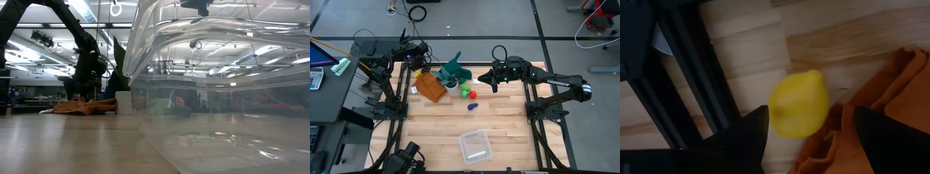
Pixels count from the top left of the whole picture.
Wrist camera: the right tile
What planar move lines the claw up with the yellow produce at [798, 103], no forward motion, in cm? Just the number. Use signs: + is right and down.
(-0.9, -0.4)
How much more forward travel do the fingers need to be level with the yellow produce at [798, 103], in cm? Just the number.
0.8
